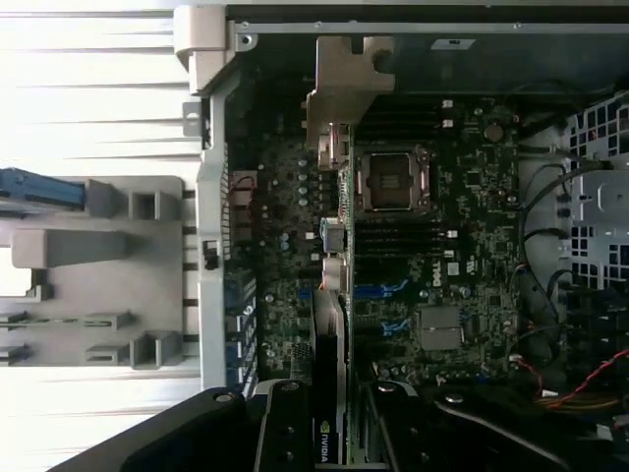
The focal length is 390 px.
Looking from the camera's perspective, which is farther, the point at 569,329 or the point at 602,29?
the point at 569,329

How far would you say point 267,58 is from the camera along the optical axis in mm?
313

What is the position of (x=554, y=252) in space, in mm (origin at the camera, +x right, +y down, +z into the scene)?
(271, 13, 431)

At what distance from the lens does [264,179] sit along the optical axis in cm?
40.8

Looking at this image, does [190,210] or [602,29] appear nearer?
[602,29]

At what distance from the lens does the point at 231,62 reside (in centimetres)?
26.4

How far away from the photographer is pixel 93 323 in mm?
394

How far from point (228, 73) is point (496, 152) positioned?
11.68 inches

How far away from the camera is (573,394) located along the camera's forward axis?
344 millimetres

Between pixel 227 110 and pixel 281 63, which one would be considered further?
pixel 281 63

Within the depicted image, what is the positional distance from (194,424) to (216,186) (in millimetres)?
193

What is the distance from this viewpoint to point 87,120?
1.390 ft

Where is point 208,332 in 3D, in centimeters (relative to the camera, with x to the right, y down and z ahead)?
(-7.0, 6.2, 25.9)

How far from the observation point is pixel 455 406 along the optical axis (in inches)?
3.78

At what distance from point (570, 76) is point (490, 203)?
13.8cm

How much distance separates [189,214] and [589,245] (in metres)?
0.43

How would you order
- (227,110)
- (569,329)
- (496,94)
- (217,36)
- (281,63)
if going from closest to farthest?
(217,36), (227,110), (281,63), (569,329), (496,94)

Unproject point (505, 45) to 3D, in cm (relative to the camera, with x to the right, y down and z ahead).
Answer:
(15.0, -15.2, 29.9)

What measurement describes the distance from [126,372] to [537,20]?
495 mm

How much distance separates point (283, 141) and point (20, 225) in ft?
0.98

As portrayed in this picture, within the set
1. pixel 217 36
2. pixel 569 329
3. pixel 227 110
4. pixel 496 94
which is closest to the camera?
pixel 217 36

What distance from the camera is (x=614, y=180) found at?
33.8 centimetres

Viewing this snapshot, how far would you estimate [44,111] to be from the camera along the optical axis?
0.42 metres
